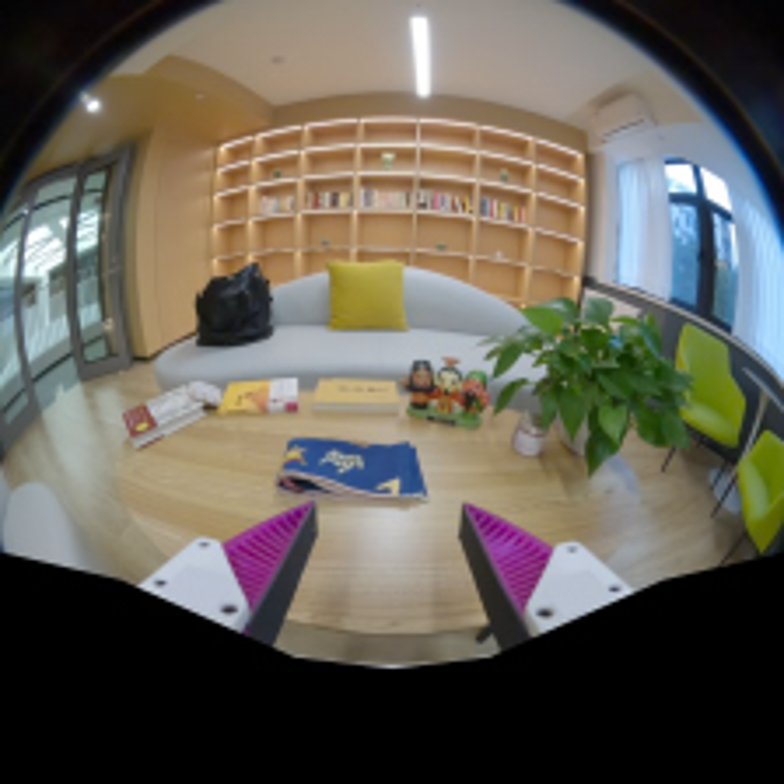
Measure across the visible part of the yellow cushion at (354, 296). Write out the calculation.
Physical size ≈ 38.0 cm
Edge pixels: (329, 298), (402, 293)
Size in the image = √((402 - 329)² + (298 - 293)²) = 73 px
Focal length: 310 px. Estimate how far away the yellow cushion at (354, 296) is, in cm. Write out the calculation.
Depth = focal length · physical size / size in the image = 310 · 38.0 / 73 = 161.4 cm
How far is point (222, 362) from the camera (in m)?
1.080
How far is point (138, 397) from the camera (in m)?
1.516
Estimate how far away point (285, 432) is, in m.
0.623
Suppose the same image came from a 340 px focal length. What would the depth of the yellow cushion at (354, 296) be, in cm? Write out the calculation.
Depth = focal length · physical size / size in the image = 340 · 38.0 / 73 = 177.0 cm
